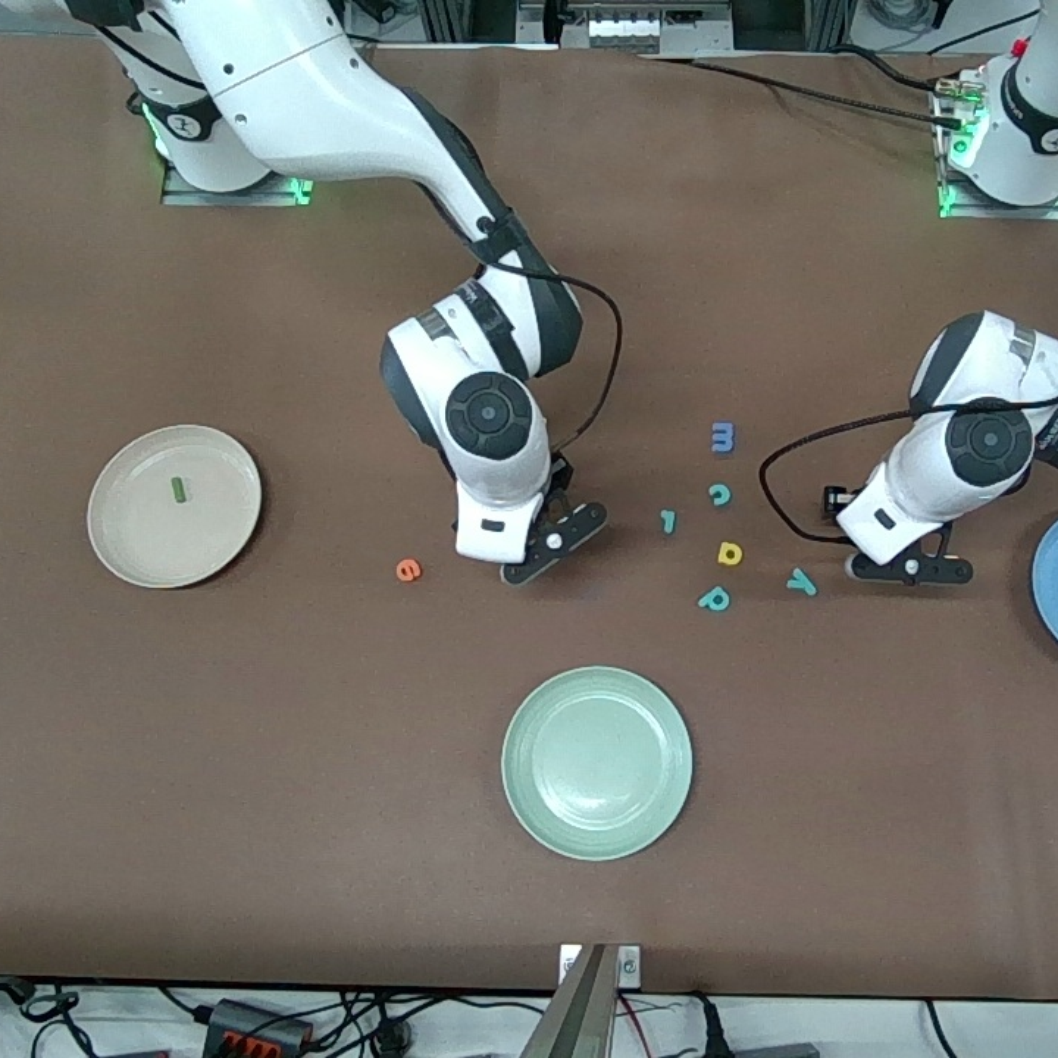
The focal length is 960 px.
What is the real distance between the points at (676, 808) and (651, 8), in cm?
194.1
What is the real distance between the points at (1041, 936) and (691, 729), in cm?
40.2
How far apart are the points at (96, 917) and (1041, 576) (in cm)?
107.8
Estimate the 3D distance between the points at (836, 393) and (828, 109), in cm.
43.1
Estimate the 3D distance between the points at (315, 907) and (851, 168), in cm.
111.3
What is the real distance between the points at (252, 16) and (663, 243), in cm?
65.7
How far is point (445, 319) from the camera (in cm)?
80.7
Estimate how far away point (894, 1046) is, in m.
0.947
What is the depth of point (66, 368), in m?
1.189
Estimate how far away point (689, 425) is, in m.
1.164
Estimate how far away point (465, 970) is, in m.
0.965
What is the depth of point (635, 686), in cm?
104.5
